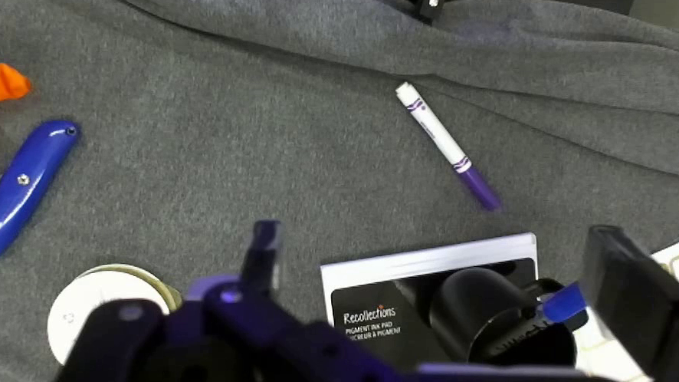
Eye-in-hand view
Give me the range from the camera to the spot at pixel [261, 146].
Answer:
47.4 centimeters
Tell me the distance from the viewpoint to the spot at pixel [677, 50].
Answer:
48.2 centimeters
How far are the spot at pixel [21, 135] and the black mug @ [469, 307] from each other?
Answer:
37.9 centimeters
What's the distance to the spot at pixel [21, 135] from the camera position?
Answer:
45.0 centimeters
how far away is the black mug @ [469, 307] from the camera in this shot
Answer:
43.1 centimeters
